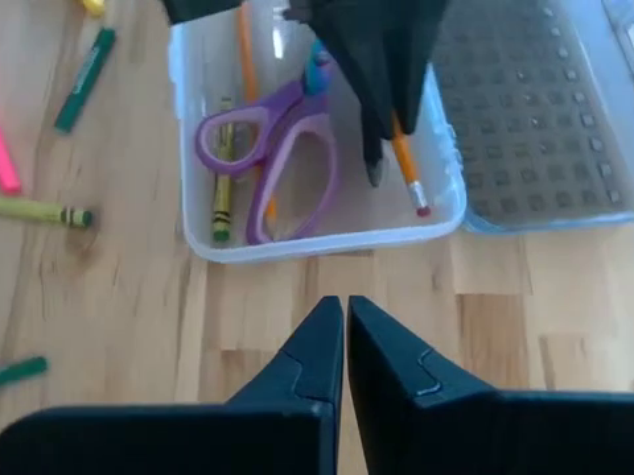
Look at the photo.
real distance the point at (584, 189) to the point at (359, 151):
13.4 cm
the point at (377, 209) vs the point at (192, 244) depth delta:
5.1 cm
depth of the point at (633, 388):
22.7 cm
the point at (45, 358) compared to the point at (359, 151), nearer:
the point at (45, 358)
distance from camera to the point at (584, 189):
25.4 cm
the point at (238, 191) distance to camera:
22.4 cm
